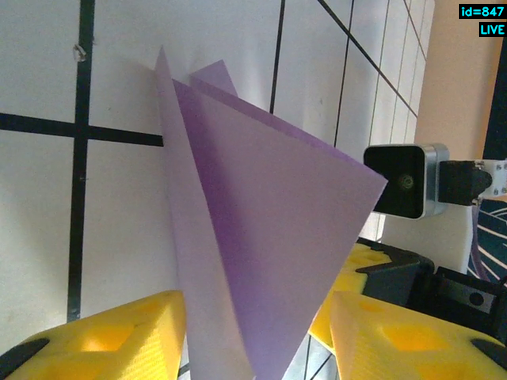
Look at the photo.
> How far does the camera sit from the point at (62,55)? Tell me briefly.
Depth: 8.2 cm.
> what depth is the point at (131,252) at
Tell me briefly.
It's 10.9 cm away.
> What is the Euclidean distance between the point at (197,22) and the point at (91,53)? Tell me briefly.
Best guess: 4.6 cm.
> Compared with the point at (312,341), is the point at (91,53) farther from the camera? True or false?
false
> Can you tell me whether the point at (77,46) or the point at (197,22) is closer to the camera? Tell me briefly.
The point at (77,46) is closest.
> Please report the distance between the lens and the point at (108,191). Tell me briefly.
It's 9.8 cm away.
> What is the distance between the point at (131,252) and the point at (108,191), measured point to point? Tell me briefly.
Just about 2.4 cm.
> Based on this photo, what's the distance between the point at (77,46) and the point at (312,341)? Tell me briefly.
27.6 cm
